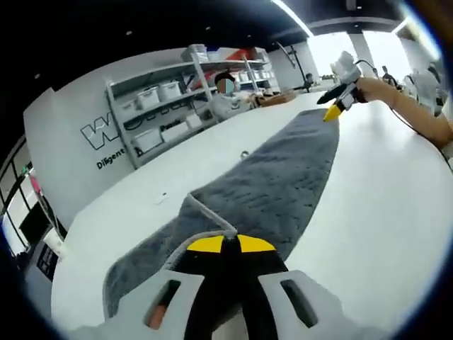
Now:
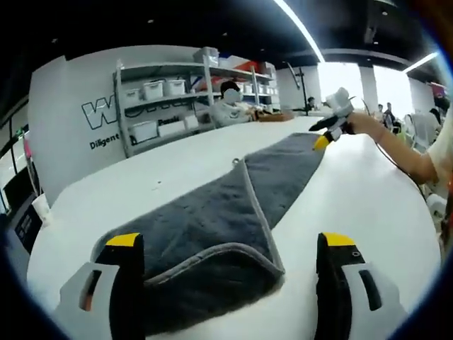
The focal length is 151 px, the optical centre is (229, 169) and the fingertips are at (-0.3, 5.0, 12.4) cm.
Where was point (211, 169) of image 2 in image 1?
[219, 167]
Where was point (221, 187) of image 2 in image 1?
[231, 189]
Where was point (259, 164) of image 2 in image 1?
[272, 153]
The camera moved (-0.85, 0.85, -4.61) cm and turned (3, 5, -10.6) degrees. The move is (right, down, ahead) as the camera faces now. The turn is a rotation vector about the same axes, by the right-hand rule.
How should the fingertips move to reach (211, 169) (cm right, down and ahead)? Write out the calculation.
Match in image 1: (219, 167)
Lens distortion: small
Without the rotation = (219, 167) rotated by (-3, -5, 10.6) degrees = (206, 172)
Disparity in x = 206 - 211 = -5 px, too small to triangulate
Depth by eye ≈ 38.4 cm
Right of the camera = (x - centre x) · depth / focal length = (211 - 229) · 38.4 / 151 = -4.6 cm
Down from the camera = (y - centre y) · depth / focal length = (169 - 169) · 38.4 / 151 = 0.0 cm
Offset = (right, down, depth) - fingertips = (-4.6, 0.0, 38.4) - (-0.3, 5.0, 12.4) = (-4.3, -5.0, 26.0) cm
Is that point where the fingertips would close? no
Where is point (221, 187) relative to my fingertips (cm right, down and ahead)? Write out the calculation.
Match in image 1: (231, 189)
Lens distortion: small
Without the rotation = (231, 189) rotated by (-3, -5, 10.6) degrees = (213, 196)
Disparity in y = 196 - 187 = 9 px, too small to triangulate
Depth by eye ≈ 27.4 cm
Right of the camera = (x - centre x) · depth / focal length = (221 - 229) · 27.4 / 151 = -1.5 cm
Down from the camera = (y - centre y) · depth / focal length = (187 - 169) · 27.4 / 151 = 3.3 cm
Offset = (right, down, depth) - fingertips = (-1.5, 3.3, 27.4) - (-0.3, 5.0, 12.4) = (-1.2, -1.7, 15.0) cm
Is that point where the fingertips would close? no
